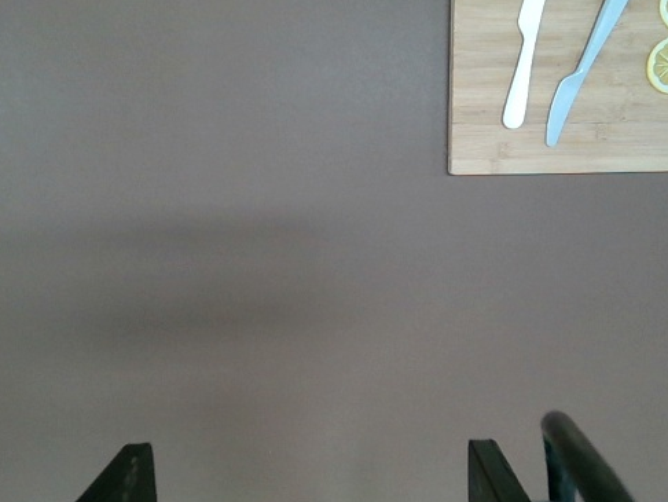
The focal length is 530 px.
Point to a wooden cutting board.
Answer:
[631,127]

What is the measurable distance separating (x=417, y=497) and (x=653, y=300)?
14.99 inches

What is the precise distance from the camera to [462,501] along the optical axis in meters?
0.677

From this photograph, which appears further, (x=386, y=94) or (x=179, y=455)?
(x=179, y=455)

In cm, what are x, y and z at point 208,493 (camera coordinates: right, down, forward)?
(-16.0, 30.8, 67.4)

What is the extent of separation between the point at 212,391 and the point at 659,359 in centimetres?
54.8

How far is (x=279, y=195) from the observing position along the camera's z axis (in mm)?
598

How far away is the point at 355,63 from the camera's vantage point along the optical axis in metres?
0.570

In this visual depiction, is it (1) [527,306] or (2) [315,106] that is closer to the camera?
(2) [315,106]

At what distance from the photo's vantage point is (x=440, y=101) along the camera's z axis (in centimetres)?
57.7

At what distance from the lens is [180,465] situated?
666 mm

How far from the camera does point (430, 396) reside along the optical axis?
64.8cm

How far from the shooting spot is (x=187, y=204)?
1.970 feet

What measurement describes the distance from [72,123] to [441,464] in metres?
0.593

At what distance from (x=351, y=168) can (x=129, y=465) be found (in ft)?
1.594

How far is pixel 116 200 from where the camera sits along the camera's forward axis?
599mm

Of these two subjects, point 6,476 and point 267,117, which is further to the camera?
point 6,476

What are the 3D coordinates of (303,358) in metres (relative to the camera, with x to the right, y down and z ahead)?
(-0.037, 0.128, 0.637)
